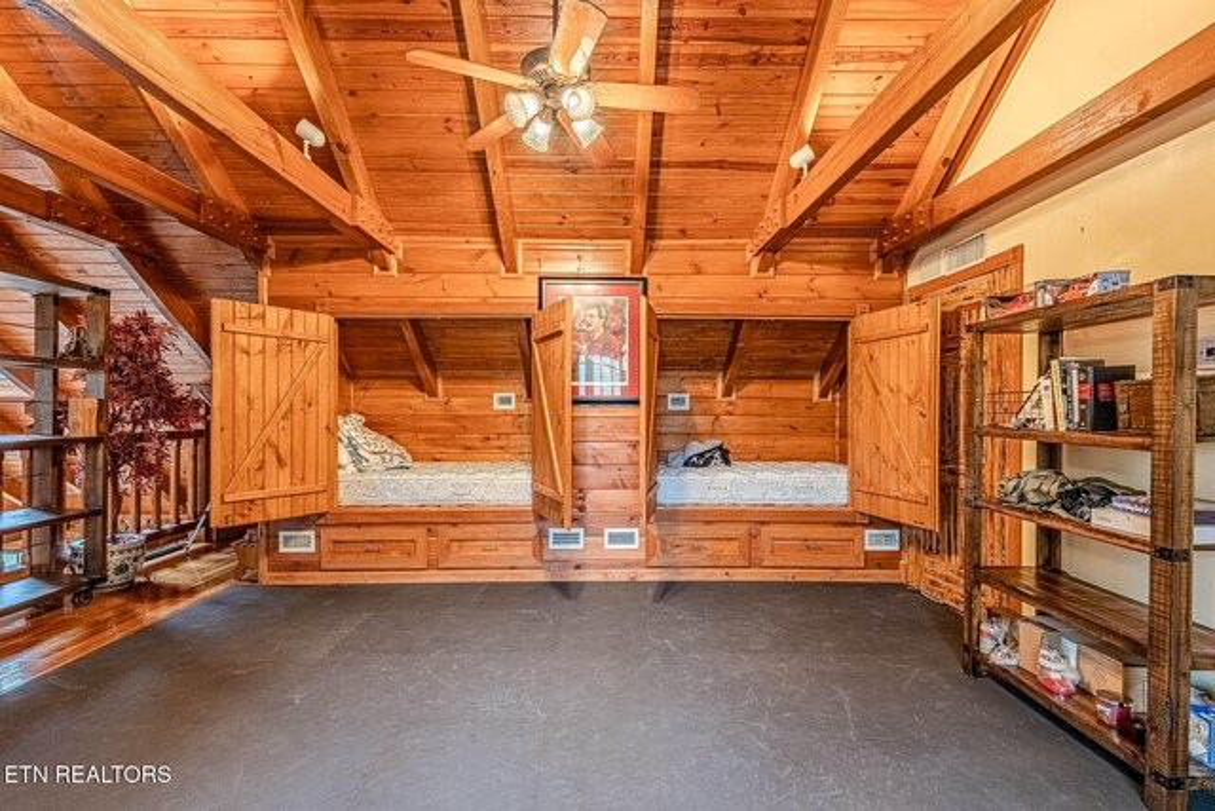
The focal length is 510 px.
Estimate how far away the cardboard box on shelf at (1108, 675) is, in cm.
194.5
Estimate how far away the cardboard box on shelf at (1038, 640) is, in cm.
224.4
